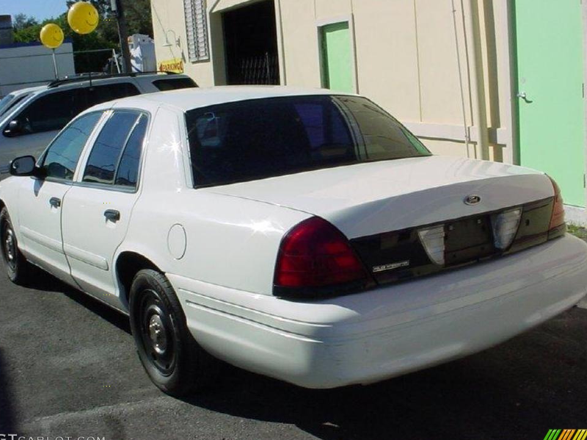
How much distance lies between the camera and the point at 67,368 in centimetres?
484

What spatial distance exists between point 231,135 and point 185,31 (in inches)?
502

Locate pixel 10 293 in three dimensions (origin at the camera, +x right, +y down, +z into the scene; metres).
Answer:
(-2.39, 0.63, 6.69)

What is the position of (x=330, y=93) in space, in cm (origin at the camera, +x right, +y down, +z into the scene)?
(23, -80, 499)

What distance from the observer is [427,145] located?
9.32 m

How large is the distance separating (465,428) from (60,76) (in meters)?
31.2

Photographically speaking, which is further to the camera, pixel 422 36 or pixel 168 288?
pixel 422 36

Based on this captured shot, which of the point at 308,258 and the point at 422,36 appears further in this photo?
the point at 422,36

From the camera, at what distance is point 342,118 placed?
4.73 metres

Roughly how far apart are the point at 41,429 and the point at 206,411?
32.7 inches

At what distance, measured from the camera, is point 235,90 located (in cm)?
496

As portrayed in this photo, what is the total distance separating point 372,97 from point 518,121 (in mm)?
2751

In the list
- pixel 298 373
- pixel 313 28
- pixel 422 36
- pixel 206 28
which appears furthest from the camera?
pixel 206 28

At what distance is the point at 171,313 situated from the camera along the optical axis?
3.97 metres

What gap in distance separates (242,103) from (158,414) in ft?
5.92

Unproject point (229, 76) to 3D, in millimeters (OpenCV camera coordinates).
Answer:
(-1277, -2858, 15771)

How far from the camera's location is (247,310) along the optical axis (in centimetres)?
344

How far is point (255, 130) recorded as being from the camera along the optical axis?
4.43 metres

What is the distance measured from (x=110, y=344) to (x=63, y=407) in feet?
3.29

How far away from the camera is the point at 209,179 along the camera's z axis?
4.09 meters

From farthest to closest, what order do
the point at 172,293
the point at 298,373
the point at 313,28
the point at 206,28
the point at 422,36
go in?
1. the point at 206,28
2. the point at 313,28
3. the point at 422,36
4. the point at 172,293
5. the point at 298,373

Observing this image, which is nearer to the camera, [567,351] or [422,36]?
[567,351]

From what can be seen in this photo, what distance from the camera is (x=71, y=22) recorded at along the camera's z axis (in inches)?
633
